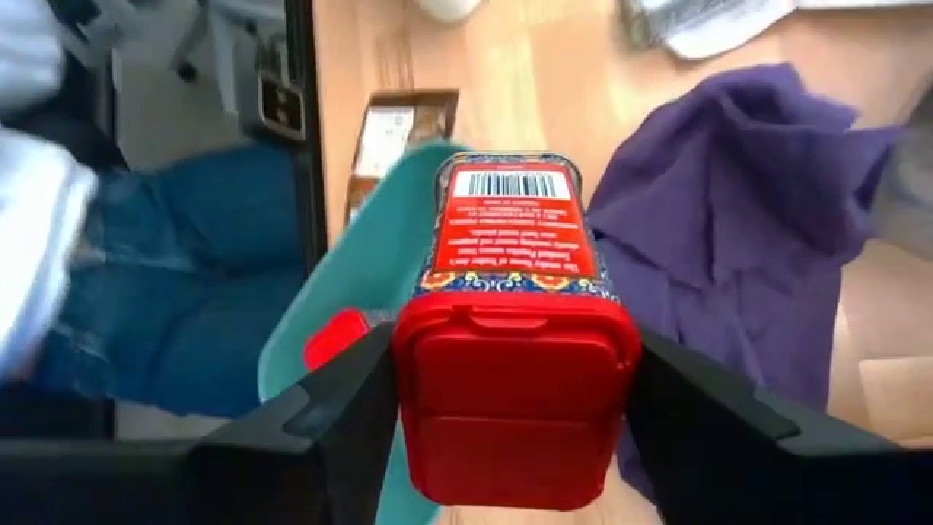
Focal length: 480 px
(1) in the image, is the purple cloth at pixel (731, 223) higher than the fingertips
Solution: yes
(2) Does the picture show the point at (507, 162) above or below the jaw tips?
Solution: above
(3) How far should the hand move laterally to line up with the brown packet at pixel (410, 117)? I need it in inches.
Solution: 2 in to the left
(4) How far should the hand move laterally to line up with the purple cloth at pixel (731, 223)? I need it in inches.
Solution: 5 in to the right
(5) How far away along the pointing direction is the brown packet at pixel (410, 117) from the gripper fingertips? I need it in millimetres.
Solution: approximately 283 mm
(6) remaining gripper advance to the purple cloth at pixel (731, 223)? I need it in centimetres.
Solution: approximately 12 cm
